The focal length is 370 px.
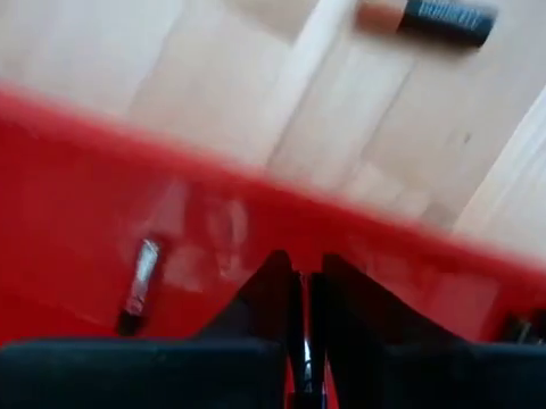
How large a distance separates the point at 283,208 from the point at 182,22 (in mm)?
85

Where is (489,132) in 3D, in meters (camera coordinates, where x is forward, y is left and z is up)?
(0.144, -0.083, 0.028)

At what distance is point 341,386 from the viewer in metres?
0.08

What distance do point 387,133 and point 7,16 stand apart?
16.3 centimetres

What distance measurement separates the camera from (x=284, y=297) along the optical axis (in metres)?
0.08

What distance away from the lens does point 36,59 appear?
0.15 metres

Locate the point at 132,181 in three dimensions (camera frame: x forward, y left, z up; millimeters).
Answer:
(147, 57, 9)

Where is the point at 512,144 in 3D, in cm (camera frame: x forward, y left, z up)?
(14.4, -9.2, 2.3)

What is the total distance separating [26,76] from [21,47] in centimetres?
1.2

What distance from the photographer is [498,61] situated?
14.2 cm

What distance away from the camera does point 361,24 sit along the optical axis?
0.14m

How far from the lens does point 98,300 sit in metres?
0.15

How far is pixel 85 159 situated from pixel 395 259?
13.1cm

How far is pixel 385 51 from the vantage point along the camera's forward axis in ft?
0.47

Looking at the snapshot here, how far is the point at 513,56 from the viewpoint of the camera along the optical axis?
14.2 centimetres

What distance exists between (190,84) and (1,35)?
0.08 metres

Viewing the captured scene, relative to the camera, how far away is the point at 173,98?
0.15 meters
